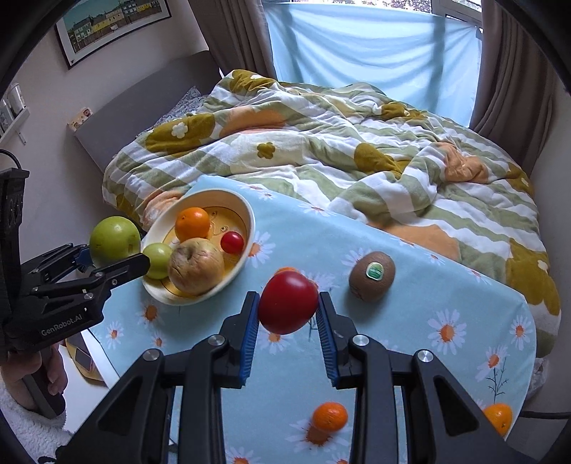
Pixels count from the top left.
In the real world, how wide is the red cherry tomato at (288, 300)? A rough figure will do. 3 cm.
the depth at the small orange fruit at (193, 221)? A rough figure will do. 30 cm.
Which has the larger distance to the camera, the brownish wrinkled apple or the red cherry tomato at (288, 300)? The brownish wrinkled apple.
